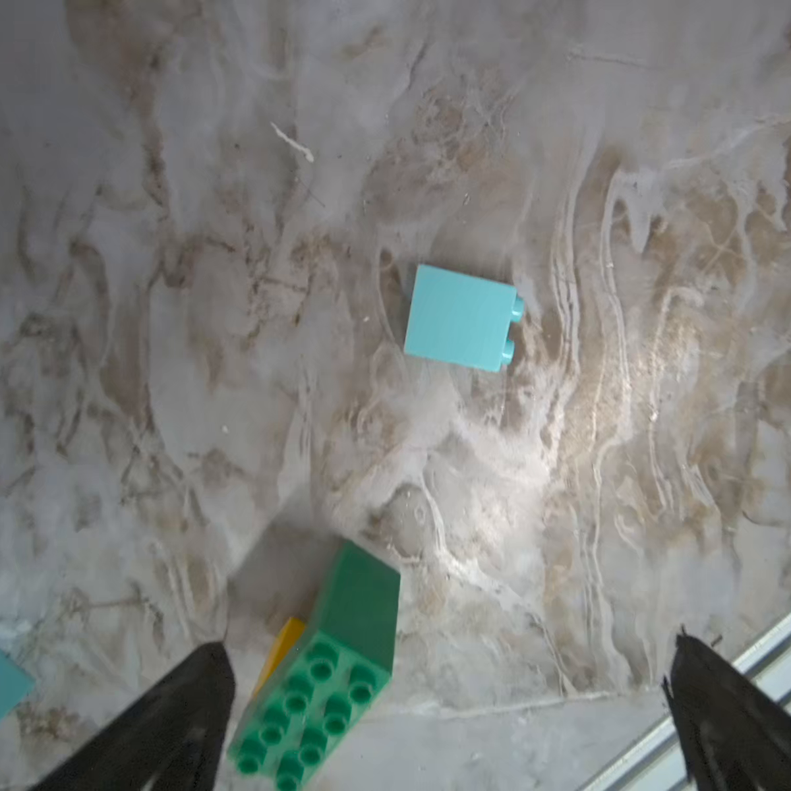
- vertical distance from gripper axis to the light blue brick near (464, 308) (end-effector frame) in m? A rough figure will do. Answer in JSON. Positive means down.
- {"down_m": -0.04}
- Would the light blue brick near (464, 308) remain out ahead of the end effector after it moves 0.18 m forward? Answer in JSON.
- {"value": false}
